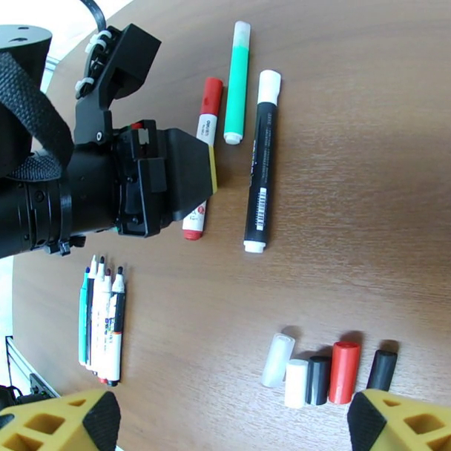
Q: Going from the top of the image toward the bottom, which do you get to later: the white cap seen at (268, 90) or the red cap seen at (345, 353)? Return JSON.
A: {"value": "the red cap"}
Q: On a round trip from its current spot to the black pen cap seen at (320, 363) and back, does the gripper's outbound leg head left in the camera view? Return JSON.
A: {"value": "no"}
Q: Suppose someone exchanges the positions of the red cap seen at (345, 353) and the white cap seen at (268, 90); where would the white cap seen at (268, 90) sit relative to the red cap seen at (345, 353) in the photo, right or left? Return JSON.
A: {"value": "right"}
Q: If I slice the image with a vertical cut through the gripper, which piece, left or right, would contain the black pen cap seen at (320, 363)? Return JSON.
A: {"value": "right"}
Q: Suppose the red cap seen at (345, 353) and a cup placed at the exact middle of the image trade positions. Which way does the cup travel, left or right? Return JSON.
A: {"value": "right"}
